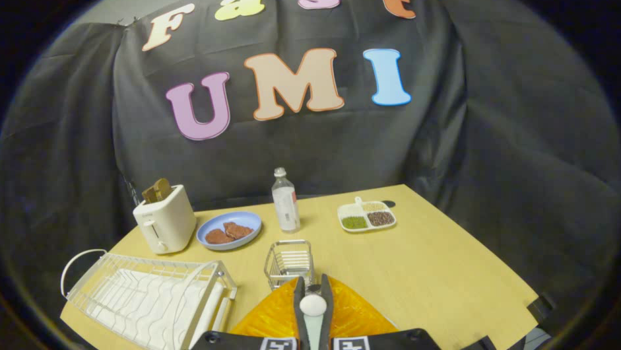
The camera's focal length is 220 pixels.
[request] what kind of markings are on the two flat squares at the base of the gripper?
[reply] black and white square tag patterns
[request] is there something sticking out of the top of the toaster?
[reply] Yes, brown bread-like slices are sticking out of it.
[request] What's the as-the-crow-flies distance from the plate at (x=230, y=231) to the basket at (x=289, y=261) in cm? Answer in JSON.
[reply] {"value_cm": 26.1}
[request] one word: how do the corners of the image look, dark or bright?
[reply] dark
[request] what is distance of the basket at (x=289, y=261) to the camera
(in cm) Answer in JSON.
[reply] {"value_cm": 42.7}
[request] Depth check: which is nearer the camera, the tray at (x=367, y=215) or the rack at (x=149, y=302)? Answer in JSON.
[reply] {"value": "rack"}
